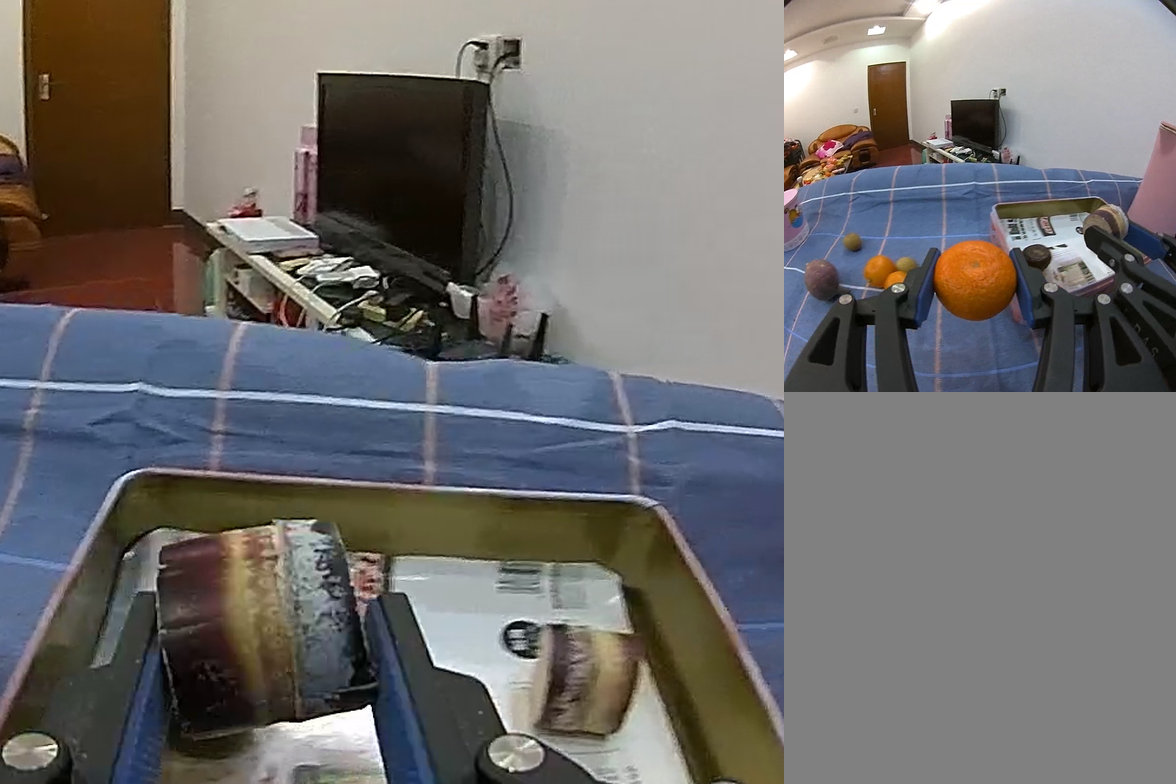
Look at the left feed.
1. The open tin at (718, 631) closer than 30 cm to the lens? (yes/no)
Yes.
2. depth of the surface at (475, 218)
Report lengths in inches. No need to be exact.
61 in.
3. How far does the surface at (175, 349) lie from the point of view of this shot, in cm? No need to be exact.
32 cm.
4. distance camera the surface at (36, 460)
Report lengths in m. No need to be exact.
0.30 m.
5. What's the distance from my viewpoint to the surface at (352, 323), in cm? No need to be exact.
156 cm.
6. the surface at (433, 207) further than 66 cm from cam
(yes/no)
Yes.
